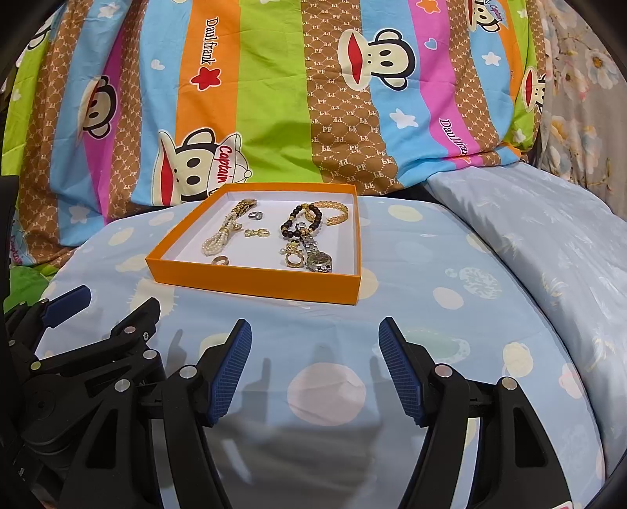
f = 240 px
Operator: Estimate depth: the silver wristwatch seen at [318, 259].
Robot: About 23.6 cm.
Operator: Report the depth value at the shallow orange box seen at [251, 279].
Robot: About 19.1 cm.
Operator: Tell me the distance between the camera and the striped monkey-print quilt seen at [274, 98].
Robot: About 40.0 cm.
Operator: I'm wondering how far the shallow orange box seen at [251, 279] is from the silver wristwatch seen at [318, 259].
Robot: About 7.2 cm.
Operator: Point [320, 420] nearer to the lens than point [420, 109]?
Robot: Yes.
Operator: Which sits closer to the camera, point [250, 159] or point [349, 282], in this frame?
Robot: Point [349, 282].
